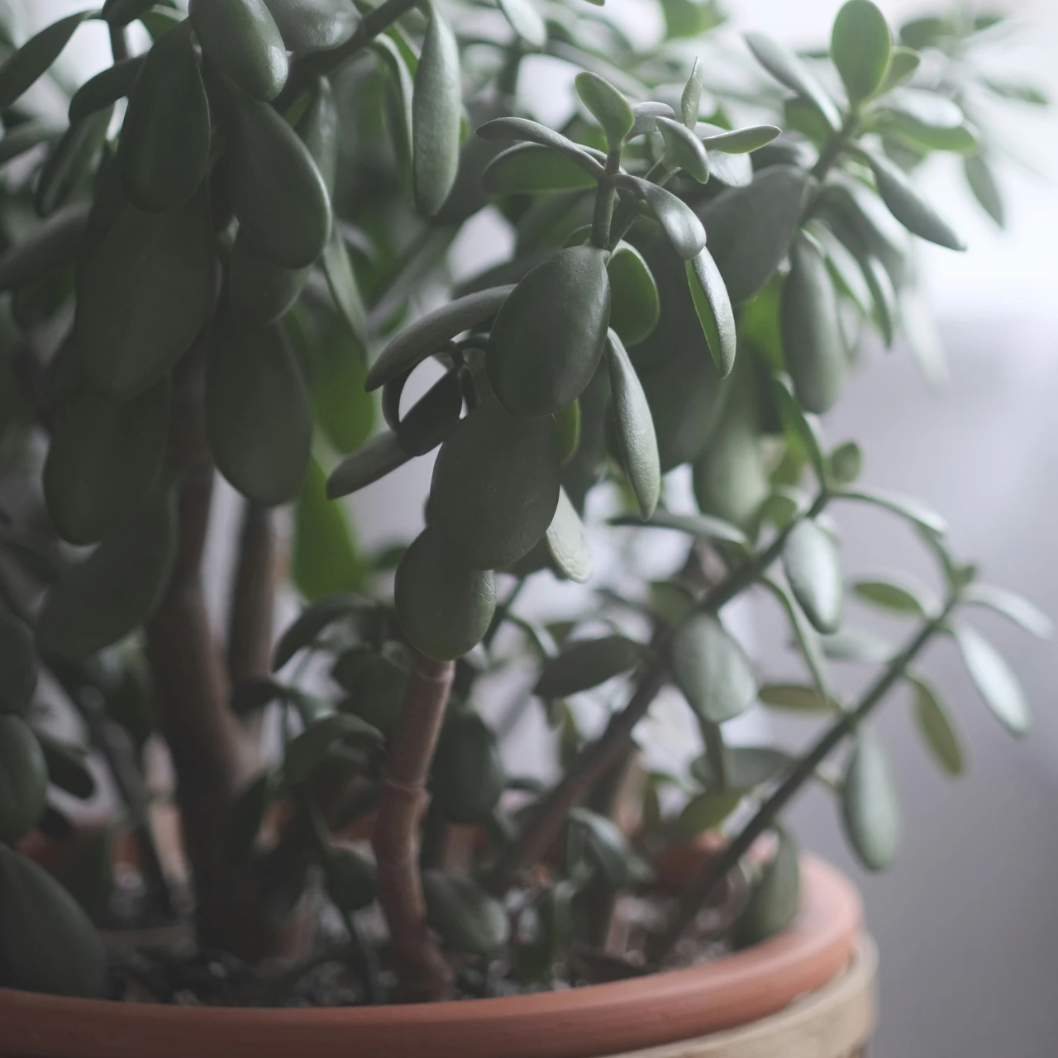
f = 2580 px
1. In terms of depth, which comes first from the camera: the woody brown stem at (201, 695) or the thick fleshy leaf at (145, 295)?
[A] the woody brown stem
[B] the thick fleshy leaf
B
2. Could you tell me the width of the thick fleshy leaf at (145, 295)?
[A] 4.0 centimeters
[B] 2.7 centimeters
B
3. Q: distance between the woody brown stem at (201, 695) and the thick fleshy leaf at (145, 295)?
[A] 35.4 centimeters
[B] 14.2 centimeters
[C] 22.4 centimeters
B
